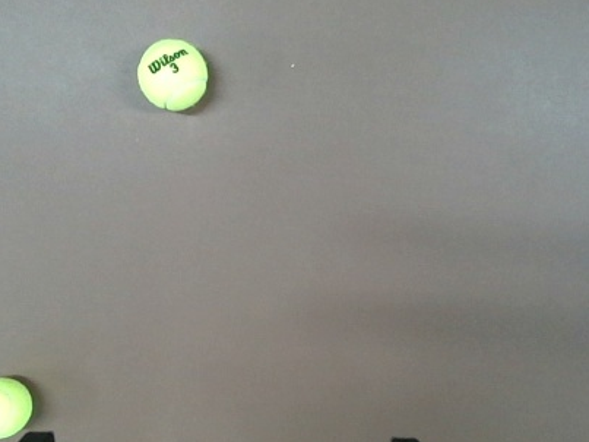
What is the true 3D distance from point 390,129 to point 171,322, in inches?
approx 13 in
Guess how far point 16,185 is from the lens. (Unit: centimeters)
Approximately 61 cm.
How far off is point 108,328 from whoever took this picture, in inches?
The depth is 25 in.
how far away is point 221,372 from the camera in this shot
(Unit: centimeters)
It's 66 cm away.
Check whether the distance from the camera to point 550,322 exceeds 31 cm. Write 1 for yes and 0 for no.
1
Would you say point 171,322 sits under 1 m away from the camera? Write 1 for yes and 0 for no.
1
